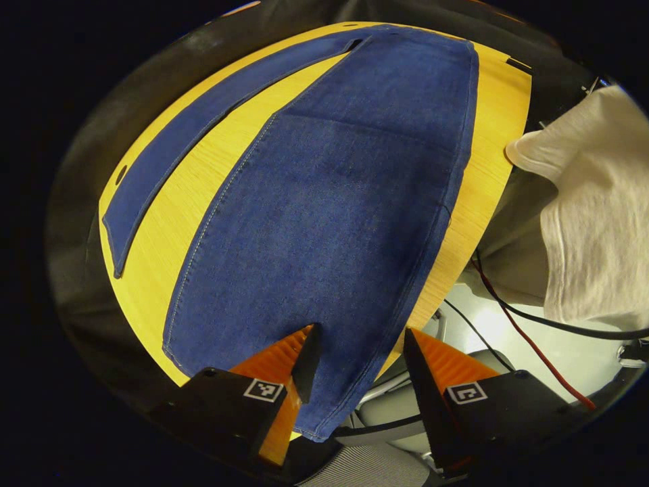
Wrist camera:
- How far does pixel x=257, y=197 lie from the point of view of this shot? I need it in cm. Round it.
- approximately 18 centimeters
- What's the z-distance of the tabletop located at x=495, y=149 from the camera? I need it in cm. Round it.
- approximately 14 centimeters
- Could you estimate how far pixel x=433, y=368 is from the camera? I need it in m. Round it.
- approximately 0.08 meters
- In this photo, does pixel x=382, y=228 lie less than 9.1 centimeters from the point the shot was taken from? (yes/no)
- no
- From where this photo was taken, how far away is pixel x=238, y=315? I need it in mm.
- approximately 156 millimeters
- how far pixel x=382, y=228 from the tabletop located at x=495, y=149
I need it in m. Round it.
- approximately 0.15 meters
